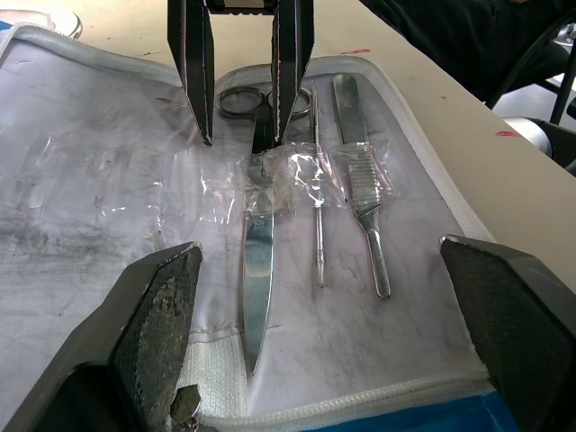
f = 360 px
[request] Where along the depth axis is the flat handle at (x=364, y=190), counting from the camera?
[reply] Its depth is about 12.0 cm.
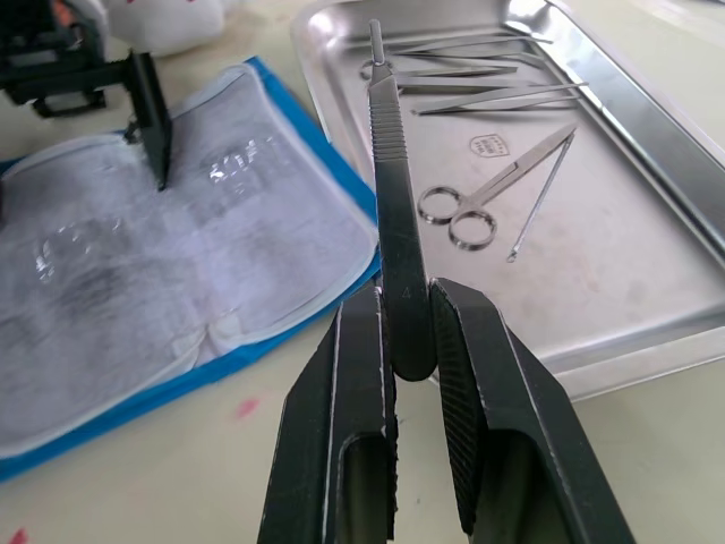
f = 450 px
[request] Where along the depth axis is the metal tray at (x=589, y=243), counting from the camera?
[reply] Its depth is about 23.0 cm.
